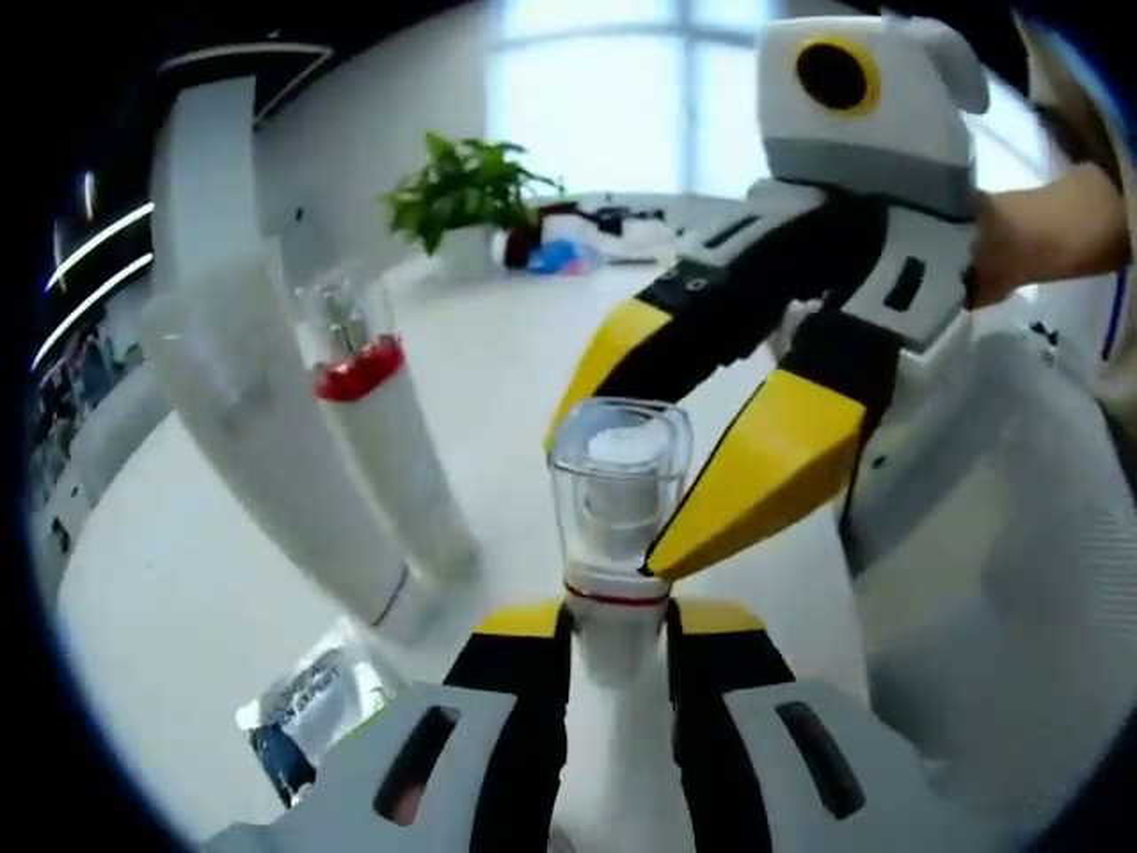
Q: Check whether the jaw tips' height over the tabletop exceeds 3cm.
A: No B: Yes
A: B
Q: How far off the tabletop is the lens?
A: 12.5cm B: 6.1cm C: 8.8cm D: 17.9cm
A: D
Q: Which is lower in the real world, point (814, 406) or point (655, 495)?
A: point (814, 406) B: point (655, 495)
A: B
